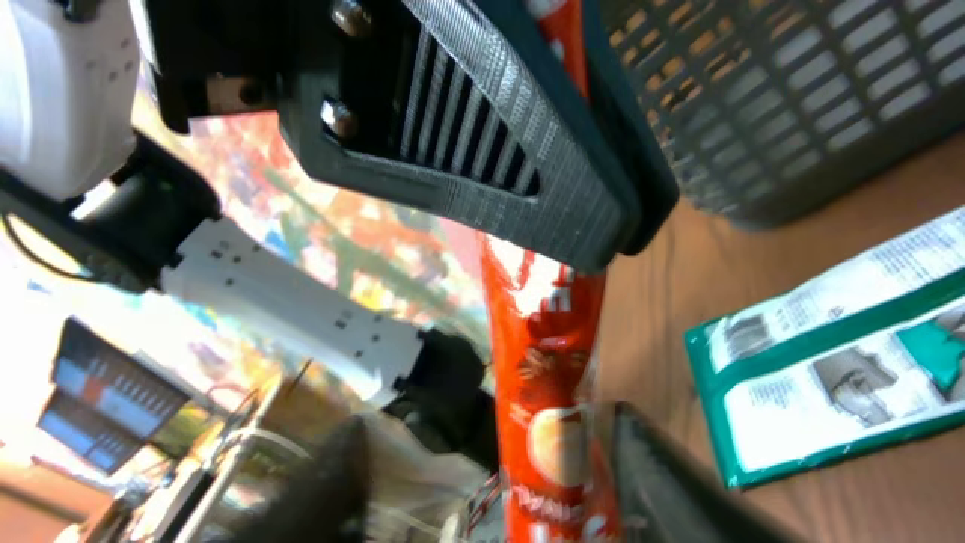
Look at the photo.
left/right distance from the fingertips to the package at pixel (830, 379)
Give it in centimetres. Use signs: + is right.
21.7
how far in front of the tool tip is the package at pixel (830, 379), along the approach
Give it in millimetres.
174
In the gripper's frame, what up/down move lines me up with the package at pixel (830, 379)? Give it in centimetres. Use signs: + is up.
-11.5
